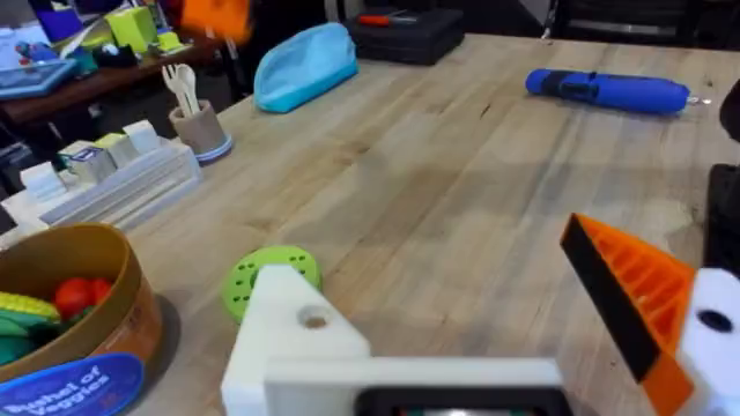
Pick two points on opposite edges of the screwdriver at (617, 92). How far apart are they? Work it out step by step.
Physical span ≈ 4.4 cm
Endpoints: (616, 108), (619, 75)
Span in the image = √((619 − 616)² + (108 − 75)²) = 33 px
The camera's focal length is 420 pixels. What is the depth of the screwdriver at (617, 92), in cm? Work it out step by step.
Depth = focal length × physical span / span in the image = 420 × 4.4 / 33 = 56.0 cm
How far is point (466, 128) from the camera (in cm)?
59.5
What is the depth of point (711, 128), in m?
0.526
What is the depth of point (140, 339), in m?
0.310
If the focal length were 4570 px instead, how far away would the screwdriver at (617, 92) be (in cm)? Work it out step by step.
Depth = focal length × physical span / span in the image = 4570 × 4.4 / 33 = 609.3 cm
